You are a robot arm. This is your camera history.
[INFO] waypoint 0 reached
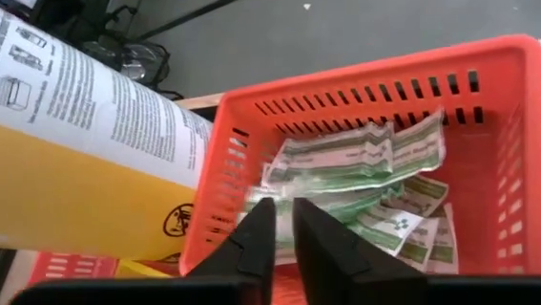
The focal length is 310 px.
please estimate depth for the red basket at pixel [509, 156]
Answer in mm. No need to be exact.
116
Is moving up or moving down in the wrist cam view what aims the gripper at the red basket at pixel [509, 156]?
up
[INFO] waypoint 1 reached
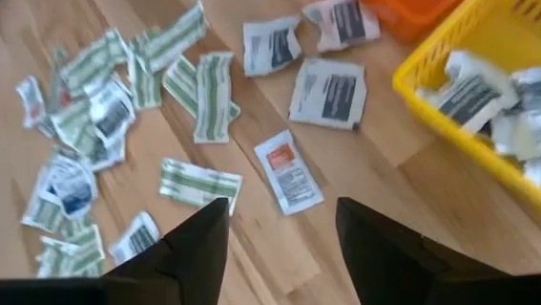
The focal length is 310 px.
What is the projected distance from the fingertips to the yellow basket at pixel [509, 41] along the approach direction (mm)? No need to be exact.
125
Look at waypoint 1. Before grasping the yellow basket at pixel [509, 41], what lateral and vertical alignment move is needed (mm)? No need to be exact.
right 159 / up 55
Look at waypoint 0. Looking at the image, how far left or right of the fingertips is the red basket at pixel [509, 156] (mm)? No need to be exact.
right 85
